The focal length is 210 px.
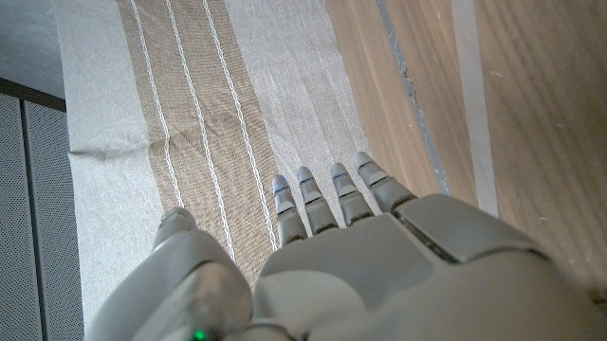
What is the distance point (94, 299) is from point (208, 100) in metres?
0.577

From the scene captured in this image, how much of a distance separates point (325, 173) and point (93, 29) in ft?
2.804

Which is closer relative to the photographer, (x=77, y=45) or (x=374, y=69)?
(x=374, y=69)

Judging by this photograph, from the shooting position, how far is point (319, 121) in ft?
1.716

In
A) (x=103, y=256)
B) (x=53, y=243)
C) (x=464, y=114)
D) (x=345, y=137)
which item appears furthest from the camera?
(x=53, y=243)

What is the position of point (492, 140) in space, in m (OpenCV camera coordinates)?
(0.132, -0.022, 0.143)

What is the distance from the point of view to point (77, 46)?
0.678 m

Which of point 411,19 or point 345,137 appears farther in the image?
point 345,137

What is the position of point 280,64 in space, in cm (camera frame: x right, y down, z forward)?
(-4.9, -26.9, 55.6)

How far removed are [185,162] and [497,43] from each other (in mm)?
603

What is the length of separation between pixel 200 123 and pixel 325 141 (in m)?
0.341

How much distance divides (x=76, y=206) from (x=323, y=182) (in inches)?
28.02

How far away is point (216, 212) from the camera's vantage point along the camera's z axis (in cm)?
53.7

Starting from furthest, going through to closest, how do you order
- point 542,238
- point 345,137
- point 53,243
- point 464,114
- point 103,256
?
point 53,243 > point 103,256 > point 345,137 > point 464,114 > point 542,238

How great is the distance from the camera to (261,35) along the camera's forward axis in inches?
22.52

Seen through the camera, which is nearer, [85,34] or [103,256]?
[103,256]

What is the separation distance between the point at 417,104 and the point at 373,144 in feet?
0.769

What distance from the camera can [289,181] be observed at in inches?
20.37

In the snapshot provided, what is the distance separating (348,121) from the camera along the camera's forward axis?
0.513m

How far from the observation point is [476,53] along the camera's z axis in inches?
5.38

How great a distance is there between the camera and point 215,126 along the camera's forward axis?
0.562 m

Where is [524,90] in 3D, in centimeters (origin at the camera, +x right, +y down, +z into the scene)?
(12.1, -4.2, 11.4)

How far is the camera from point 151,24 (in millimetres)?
639
